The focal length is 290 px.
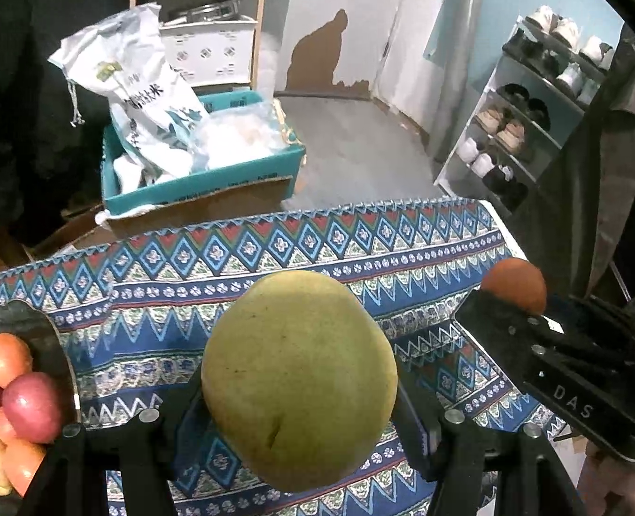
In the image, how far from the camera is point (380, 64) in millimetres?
1491

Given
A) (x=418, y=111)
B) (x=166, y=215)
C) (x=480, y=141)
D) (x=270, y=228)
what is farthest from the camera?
(x=418, y=111)

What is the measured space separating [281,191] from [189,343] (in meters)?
0.38

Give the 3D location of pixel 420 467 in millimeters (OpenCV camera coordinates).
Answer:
(31, 59, 63)

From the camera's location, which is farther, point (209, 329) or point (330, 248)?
point (330, 248)

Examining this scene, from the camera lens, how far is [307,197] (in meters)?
0.97

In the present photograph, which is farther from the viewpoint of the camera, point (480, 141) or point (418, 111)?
point (418, 111)

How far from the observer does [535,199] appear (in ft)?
2.06

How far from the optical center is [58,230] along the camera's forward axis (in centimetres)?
52.3

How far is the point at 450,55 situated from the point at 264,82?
92.1 cm

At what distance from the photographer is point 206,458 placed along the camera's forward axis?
181 millimetres

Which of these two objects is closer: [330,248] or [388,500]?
[388,500]

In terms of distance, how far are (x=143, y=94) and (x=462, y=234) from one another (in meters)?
0.59

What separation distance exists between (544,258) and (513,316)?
733mm

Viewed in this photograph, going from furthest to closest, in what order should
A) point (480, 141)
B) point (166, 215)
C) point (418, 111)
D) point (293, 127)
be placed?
1. point (418, 111)
2. point (293, 127)
3. point (480, 141)
4. point (166, 215)

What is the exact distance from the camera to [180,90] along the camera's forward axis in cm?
46.0

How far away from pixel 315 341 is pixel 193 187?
1.375ft

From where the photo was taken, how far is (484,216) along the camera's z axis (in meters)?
0.44

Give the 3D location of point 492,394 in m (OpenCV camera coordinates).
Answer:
(0.225, 0.164, 0.285)

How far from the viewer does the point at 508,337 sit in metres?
0.12

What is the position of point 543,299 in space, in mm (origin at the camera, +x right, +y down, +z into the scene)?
(142, 22, 138)

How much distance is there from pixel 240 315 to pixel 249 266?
0.755 feet

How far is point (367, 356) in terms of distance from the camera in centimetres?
8.2
